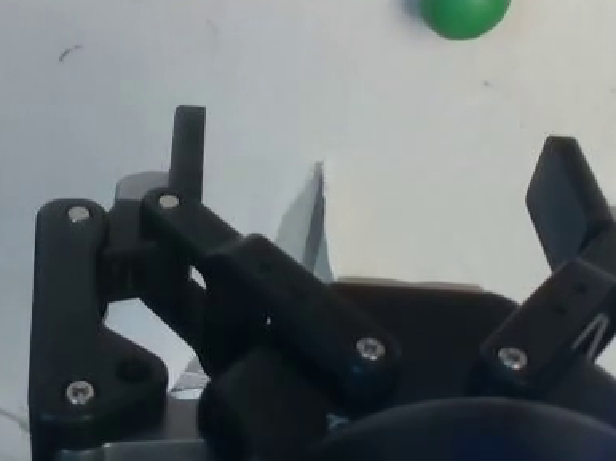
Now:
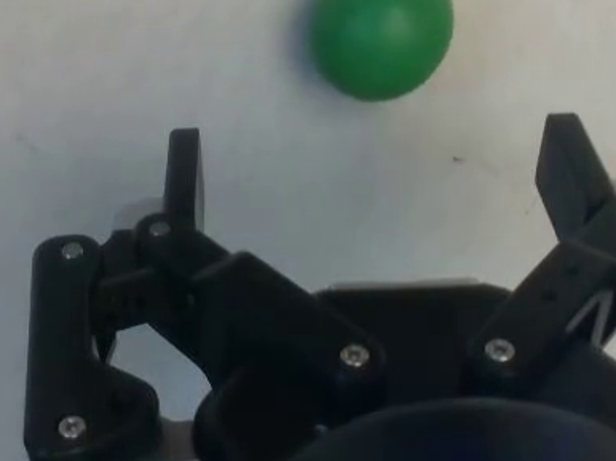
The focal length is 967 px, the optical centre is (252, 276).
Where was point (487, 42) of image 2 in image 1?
[521, 11]
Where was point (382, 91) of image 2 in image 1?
[458, 34]
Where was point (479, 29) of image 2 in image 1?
[518, 3]
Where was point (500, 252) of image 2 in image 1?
[498, 149]
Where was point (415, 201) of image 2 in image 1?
[452, 106]
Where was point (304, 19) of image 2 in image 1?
out of view
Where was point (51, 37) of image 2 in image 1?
out of view
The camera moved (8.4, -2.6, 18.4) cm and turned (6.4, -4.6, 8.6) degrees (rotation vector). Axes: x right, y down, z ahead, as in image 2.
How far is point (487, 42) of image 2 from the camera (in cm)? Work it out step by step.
In image 1: (521, 11)
Lens distortion: small
With the camera's turn undone = (521, 11) rotated by (-6.4, 4.6, -8.6) degrees = (563, 76)
Parallax in x = 563 - 487 = 76 px
Pixels from centre = 563 - 252 = 311 px
Depth = (focal length * move right - pixels from centre * move ahead) / parallax = (967 * 8.4 - 311 * 18.4) / 76 = (8122.8 - 5722.4) / 76 = 2400.4 / 76 = 31.6 cm
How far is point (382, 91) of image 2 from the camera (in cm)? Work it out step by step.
In image 1: (458, 34)
Lens distortion: small
With the camera's turn undone = (458, 34) rotated by (-6.4, 4.6, -8.6) degrees = (504, 109)
Parallax in x = 504 - 382 = 122 px
Pixels from centre = 504 - 252 = 252 px
Depth = (focal length * move right - pixels from centre * move ahead) / parallax = (967 * 8.4 - 252 * 18.4) / 122 = (8122.8 - 4636.8) / 122 = 3486 / 122 = 28.6 cm
